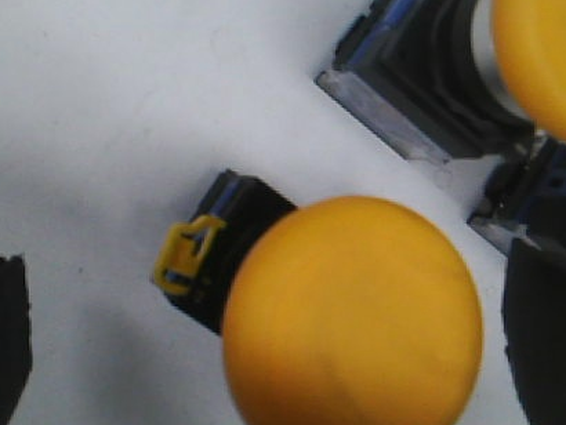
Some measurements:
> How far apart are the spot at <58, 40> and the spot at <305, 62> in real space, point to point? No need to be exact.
Best guess: 0.06 m.
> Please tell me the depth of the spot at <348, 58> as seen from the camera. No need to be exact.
The depth is 0.15 m.
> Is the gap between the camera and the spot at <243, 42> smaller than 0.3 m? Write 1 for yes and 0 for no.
1
